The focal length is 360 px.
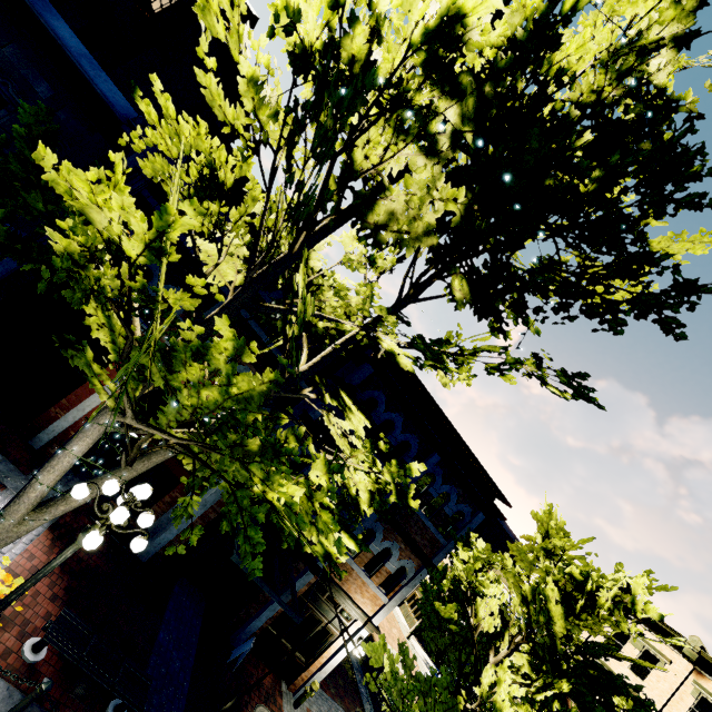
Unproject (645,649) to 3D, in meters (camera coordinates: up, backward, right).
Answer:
(-19.51, -23.69, 19.28)

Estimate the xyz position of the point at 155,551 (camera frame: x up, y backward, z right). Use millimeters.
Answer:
(-5651, -10305, -5812)

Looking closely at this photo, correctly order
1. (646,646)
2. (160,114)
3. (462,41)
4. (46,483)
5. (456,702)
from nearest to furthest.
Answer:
(462,41) < (46,483) < (456,702) < (160,114) < (646,646)

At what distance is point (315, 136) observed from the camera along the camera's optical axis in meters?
3.62

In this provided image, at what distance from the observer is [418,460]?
12367 millimetres

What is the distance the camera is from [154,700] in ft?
25.0

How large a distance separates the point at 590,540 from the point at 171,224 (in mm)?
9582

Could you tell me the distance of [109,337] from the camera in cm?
534

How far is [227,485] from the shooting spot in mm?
5223

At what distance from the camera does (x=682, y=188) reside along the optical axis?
552cm

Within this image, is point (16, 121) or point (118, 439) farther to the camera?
point (118, 439)

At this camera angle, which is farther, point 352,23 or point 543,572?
point 543,572

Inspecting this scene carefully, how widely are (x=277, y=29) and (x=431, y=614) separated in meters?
12.2

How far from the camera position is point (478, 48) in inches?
165

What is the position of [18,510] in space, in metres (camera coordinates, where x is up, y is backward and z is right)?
(-2.52, -5.82, -5.52)

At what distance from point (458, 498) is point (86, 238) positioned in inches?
510

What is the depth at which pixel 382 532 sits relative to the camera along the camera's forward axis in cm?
1217

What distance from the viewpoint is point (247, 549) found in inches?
171

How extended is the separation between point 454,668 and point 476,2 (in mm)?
14413

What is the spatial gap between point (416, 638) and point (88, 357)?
3830cm

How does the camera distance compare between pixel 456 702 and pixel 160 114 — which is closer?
pixel 456 702

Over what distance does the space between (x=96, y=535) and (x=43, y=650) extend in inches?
146

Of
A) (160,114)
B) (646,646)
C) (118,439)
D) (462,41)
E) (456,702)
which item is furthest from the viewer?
(646,646)
